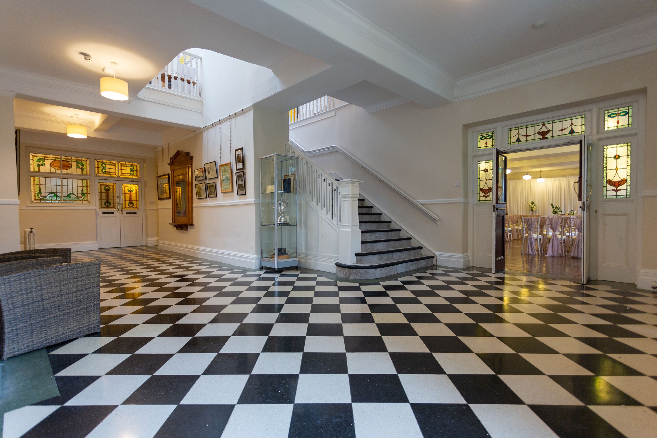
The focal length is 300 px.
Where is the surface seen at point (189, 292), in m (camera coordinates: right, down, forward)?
(-1.71, 0.90, 3.74)

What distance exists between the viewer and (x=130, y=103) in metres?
5.58

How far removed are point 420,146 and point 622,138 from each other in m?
2.74

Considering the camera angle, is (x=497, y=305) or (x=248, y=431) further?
(x=497, y=305)

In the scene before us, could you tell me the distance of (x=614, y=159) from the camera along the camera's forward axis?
4.03 meters

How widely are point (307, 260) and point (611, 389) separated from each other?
4044 mm

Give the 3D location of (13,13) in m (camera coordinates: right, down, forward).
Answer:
(-3.39, -2.22, 3.26)

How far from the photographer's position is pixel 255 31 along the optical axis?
3.76 metres

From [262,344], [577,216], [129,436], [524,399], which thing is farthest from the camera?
[577,216]

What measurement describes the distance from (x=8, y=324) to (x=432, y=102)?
5.74 m

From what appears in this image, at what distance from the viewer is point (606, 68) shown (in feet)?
12.6

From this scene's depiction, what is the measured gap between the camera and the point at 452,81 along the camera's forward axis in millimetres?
5051

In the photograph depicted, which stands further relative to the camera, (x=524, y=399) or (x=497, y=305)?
(x=497, y=305)

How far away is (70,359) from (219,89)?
17.4 ft

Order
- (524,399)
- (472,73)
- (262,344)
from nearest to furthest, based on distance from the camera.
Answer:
(524,399), (262,344), (472,73)

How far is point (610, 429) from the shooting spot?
1.33 metres

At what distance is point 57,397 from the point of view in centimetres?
160

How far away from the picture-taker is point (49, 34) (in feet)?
12.0

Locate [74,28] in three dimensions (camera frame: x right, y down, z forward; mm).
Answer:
(-2991, -2243, 3570)

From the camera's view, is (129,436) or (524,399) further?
(524,399)

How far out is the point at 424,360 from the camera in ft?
6.44

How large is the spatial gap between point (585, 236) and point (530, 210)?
413 inches

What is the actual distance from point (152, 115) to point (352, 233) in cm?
455
